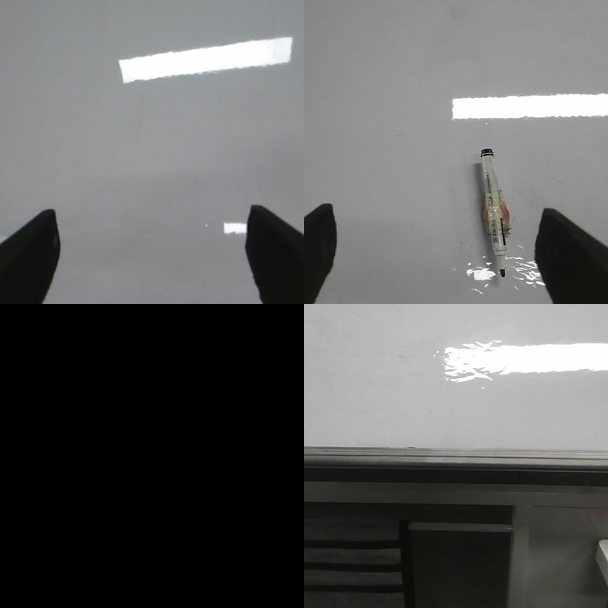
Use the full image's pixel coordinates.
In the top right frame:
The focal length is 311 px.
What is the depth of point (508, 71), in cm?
43.1
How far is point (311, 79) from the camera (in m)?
0.424
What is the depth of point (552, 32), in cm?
45.3
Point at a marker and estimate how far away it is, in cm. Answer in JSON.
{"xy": [495, 209], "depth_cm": 34.5}
